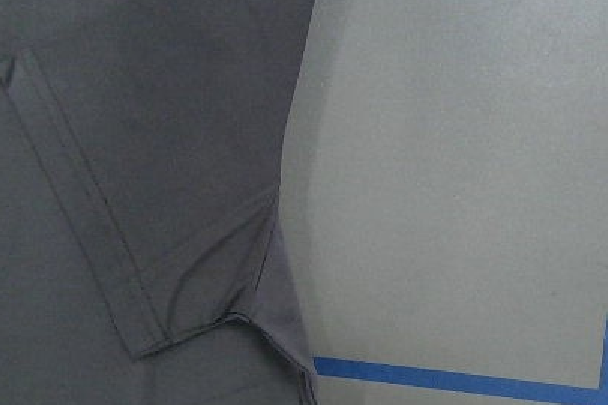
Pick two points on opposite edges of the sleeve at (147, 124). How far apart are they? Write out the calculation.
Physical size: about 14.0 cm
Edges: (22, 119), (283, 130)
Size in the image = sqrt((283 - 22)^2 + (130 - 119)^2) = 261 px
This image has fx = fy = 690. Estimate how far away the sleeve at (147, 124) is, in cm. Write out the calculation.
Distance from the camera = focal length * physical size / size in the image = 690 * 14.0 / 261 = 37.0 cm
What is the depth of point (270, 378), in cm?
36.3
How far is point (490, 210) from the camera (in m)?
0.361
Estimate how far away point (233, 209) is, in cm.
36.4
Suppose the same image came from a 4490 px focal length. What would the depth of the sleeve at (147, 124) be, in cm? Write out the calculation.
Distance from the camera = focal length * physical size / size in the image = 4490 * 14.0 / 261 = 240.8 cm
